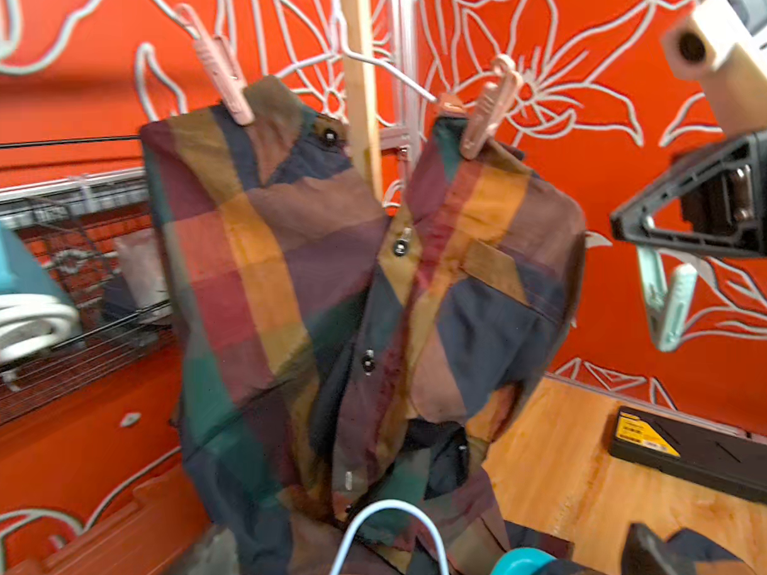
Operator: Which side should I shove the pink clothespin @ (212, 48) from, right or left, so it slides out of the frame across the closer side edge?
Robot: right
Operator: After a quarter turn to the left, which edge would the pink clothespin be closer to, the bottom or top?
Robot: bottom
